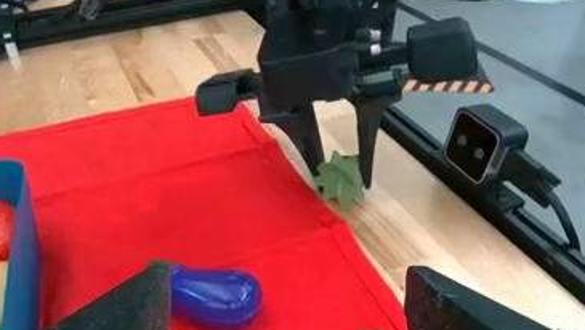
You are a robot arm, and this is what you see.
Question: Checking: how far is the spot at pixel (489, 20) from my camera right now?
Options: 303 cm | 547 cm
Answer: 303 cm

Question: distance camera the spot at pixel (563, 44)
Options: 86 cm | 48 cm | 276 cm | 154 cm
Answer: 276 cm

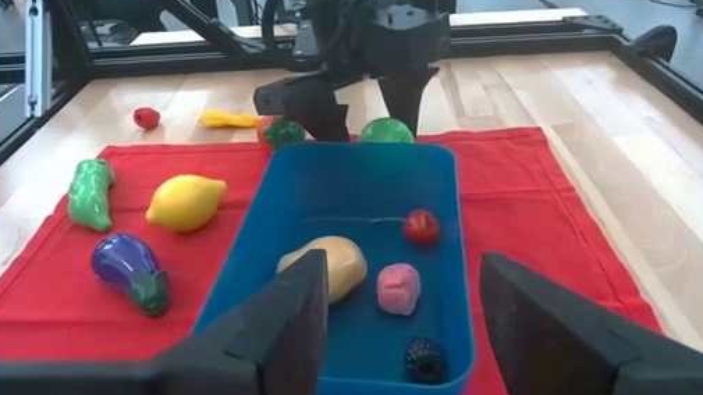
Question: Checking: how far is the spot at pixel (241, 187) from my camera right now?
Options: 184 cm | 19 cm | 86 cm | 40 cm
Answer: 40 cm

Question: distance camera the spot at pixel (322, 148)
Options: 16 cm | 33 cm
Answer: 33 cm

